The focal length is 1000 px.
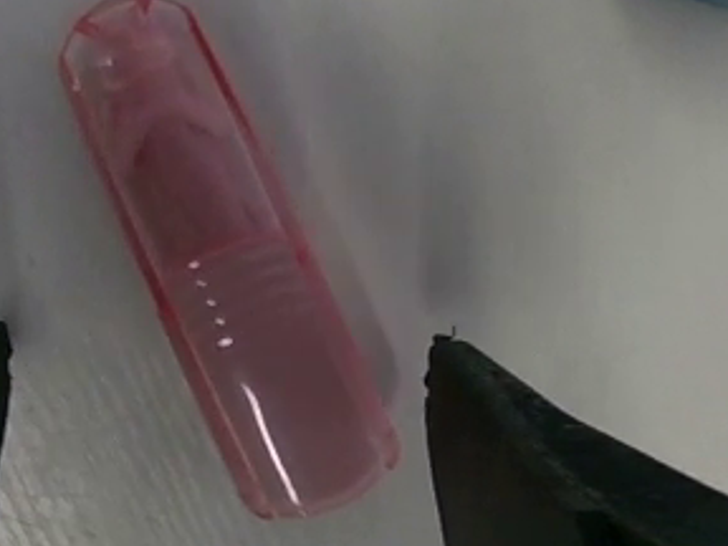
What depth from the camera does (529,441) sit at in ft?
0.332

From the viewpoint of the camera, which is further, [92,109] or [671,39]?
[671,39]

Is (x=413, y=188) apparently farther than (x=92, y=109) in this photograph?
Yes

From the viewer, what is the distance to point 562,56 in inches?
6.00

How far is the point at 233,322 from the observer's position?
0.481 ft

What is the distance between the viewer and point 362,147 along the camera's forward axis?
0.151m

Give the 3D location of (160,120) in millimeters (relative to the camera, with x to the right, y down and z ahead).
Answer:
(-28, -21, 134)

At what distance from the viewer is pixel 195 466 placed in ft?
0.541

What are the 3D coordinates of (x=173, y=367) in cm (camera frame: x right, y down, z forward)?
(-3.1, 1.5, 15.8)

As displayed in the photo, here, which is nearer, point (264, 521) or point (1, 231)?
point (1, 231)

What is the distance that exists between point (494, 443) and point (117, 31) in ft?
0.237

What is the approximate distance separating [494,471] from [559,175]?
66 mm

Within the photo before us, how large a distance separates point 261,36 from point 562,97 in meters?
0.047

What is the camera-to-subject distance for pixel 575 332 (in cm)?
17.1

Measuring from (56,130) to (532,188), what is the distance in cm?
7.4

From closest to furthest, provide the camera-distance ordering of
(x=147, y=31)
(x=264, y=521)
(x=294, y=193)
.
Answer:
1. (x=147, y=31)
2. (x=294, y=193)
3. (x=264, y=521)

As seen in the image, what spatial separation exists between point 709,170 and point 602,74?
0.99 inches

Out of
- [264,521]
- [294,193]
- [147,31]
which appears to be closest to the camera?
[147,31]

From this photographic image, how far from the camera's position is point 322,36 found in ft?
0.470

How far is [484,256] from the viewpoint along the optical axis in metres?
0.162

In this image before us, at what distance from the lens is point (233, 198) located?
0.464 feet

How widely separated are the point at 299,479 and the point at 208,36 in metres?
0.069

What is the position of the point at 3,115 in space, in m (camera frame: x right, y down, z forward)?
(-0.052, -0.023, 0.137)
